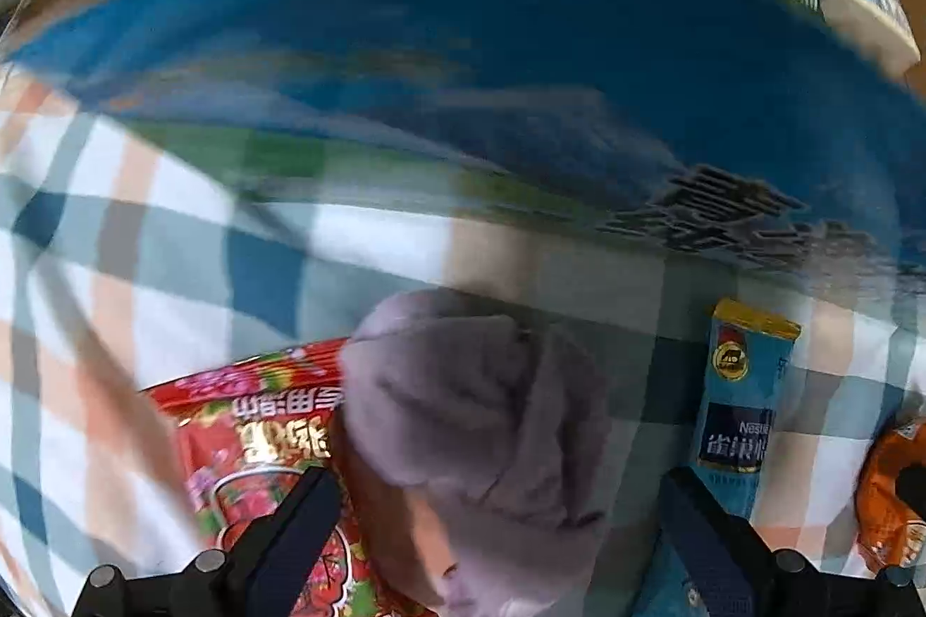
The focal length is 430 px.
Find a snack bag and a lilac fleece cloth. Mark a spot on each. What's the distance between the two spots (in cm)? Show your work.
Snack bag: at (248, 423), depth: about 11.3 cm
Lilac fleece cloth: at (479, 410), depth: about 11.3 cm
Offset across the image: about 7.0 cm
Depth offset = 11.3 - 11.3 = 0.0 cm
Total distance = sqrt(offset across the image^2 + depth offset^2) = sqrt(7.0^2 + 0.0^2) = 7.0 cm
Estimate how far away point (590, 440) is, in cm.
12.1
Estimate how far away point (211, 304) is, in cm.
11.6
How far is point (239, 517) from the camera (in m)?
0.11
